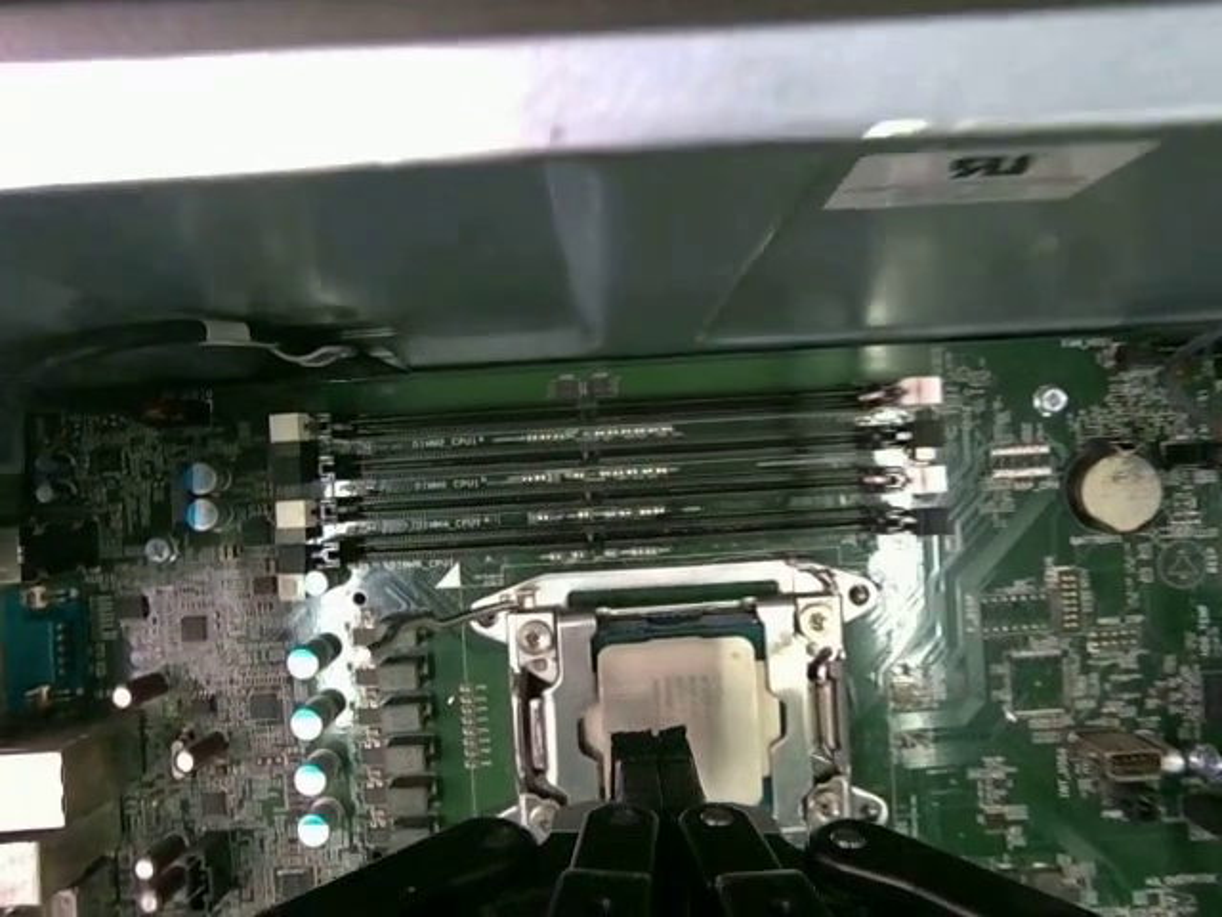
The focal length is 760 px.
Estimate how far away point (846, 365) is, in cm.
19.0
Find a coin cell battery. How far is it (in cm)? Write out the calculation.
Position in the image: (1117, 488)
Edge pixels: (1078, 454), (1149, 524)
Span in pixels = sqrt((1149 - 1078)^2 + (524 - 454)^2) = 100 px
Physical span ≈ 2.4 cm
Depth = focal length * physical span / span in pixels = 760 * 2.4 / 100 = 18.2 cm
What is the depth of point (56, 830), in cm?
16.9
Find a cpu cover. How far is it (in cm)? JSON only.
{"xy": [566, 711], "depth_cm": 18.2}
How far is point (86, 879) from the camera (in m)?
0.179
